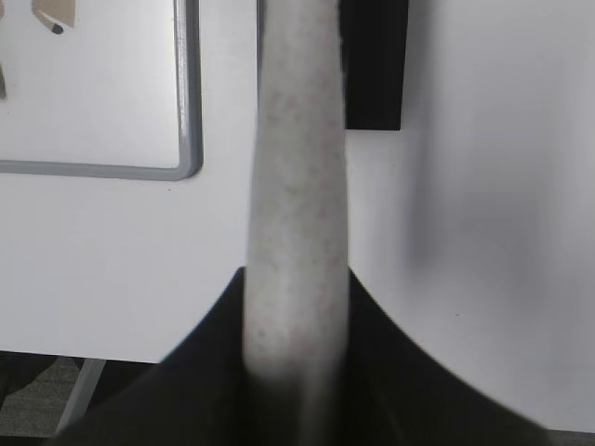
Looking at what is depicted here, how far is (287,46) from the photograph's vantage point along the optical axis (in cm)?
6.8

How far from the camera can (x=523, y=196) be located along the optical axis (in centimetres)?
25.7

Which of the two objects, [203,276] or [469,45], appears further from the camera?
[203,276]

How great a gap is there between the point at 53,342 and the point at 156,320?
7.8cm

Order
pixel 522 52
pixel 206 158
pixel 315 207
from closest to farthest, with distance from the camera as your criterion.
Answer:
pixel 315 207
pixel 522 52
pixel 206 158

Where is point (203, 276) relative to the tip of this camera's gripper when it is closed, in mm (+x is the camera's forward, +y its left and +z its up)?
(170, 60, -20)

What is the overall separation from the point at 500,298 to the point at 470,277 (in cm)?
2.2

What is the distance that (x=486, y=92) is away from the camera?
24.4cm

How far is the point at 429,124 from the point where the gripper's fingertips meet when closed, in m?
0.165

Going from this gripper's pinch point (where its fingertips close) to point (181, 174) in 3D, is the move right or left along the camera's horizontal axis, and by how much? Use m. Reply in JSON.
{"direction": "left", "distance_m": 0.067}

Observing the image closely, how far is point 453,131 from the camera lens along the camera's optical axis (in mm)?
251

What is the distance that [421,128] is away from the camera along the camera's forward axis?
0.829 ft

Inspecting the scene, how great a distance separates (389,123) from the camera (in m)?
0.251

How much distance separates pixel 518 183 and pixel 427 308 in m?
0.091

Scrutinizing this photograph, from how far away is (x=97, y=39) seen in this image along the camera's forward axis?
25.2 cm

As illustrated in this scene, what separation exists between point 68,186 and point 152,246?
0.062 metres

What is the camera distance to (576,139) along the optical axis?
246 millimetres

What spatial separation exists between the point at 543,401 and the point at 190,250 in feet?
0.795

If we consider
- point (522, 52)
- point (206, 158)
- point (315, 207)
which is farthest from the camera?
point (206, 158)

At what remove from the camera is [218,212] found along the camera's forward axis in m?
0.278

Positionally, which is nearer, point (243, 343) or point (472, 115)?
point (243, 343)

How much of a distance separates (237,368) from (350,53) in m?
0.200

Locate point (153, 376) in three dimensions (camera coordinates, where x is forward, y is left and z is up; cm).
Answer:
(7.2, 2.3, -2.7)

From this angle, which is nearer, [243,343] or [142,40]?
[243,343]

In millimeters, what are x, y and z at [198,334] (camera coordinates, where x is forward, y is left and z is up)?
(85, 19, -24)

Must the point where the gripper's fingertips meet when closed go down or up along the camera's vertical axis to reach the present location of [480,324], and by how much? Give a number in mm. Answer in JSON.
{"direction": "down", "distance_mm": 47}

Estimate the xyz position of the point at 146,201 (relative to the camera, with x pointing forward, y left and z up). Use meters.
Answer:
(0.281, 0.094, 0.003)
